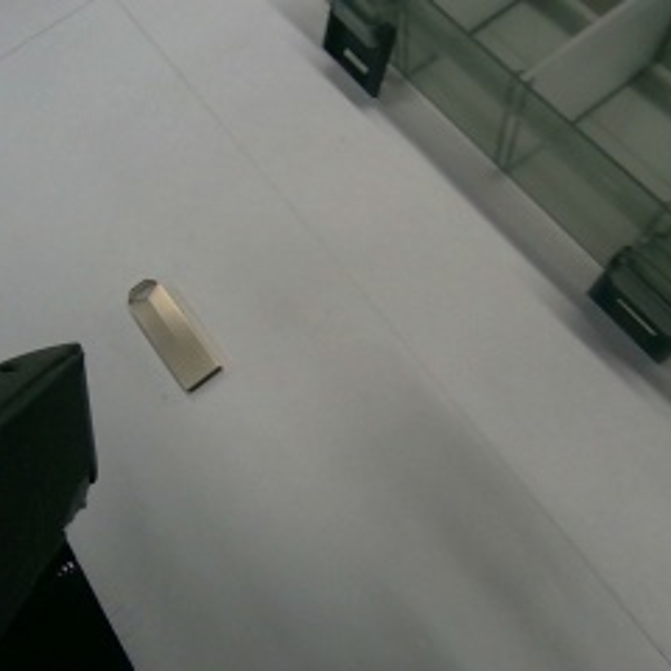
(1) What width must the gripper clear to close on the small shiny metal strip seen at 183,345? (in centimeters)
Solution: 1.3 centimeters
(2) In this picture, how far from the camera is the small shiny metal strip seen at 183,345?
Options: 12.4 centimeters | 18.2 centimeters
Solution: 18.2 centimeters
